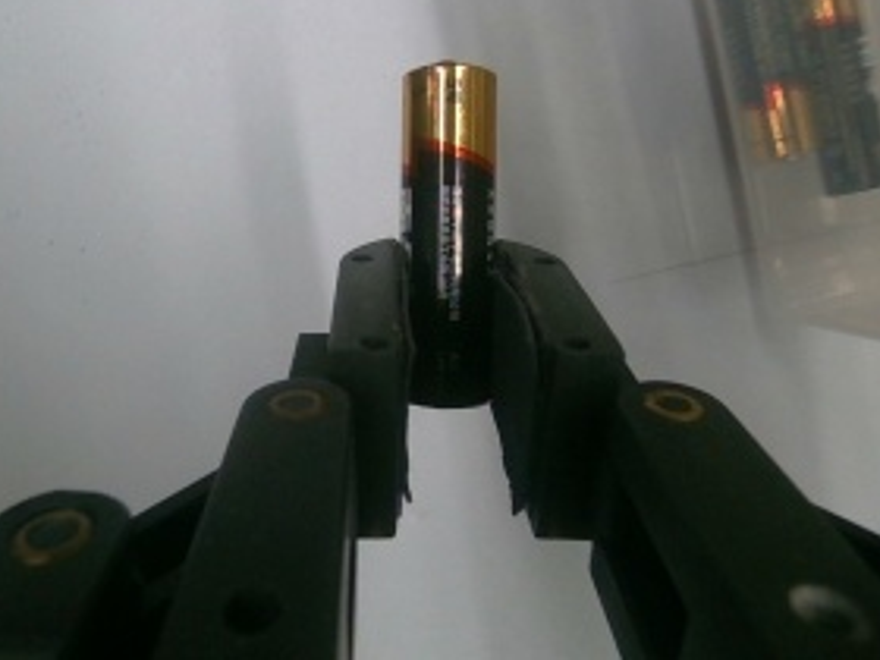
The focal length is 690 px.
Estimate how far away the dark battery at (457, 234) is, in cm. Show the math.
True span ≈ 1.2 cm
Edges: (403, 234), (491, 234)
Span in pixels = 491 - 403 = 88 px
Depth = focal length × true span / span in pixels = 690 × 1.2 / 88 = 9.4 cm
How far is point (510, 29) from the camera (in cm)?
17.9
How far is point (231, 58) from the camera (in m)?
0.178
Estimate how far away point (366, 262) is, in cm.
10.2
